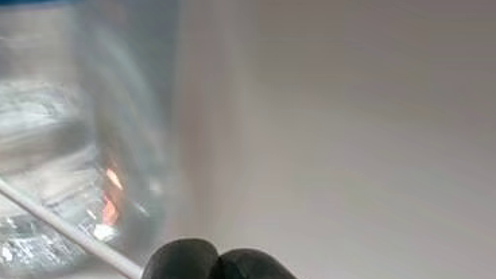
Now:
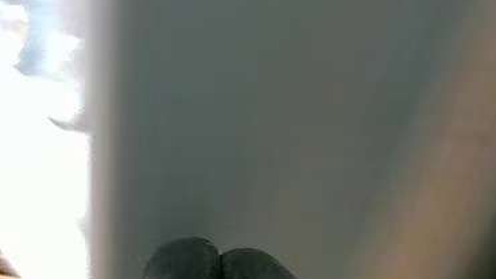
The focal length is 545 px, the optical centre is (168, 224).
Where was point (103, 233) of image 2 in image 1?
out of view
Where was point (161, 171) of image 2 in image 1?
out of view
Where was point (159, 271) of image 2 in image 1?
on the gripper
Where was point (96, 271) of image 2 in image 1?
out of view
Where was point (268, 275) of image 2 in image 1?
on the gripper
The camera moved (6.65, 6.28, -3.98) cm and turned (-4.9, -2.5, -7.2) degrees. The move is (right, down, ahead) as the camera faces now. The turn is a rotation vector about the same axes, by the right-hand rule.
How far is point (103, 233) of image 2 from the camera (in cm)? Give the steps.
Match in image 1: out of view, so can't triangulate
Estimated depth ≈ 10.0 cm
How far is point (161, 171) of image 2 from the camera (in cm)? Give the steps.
Match in image 1: out of view, so can't triangulate
Estimated depth ≈ 9.2 cm
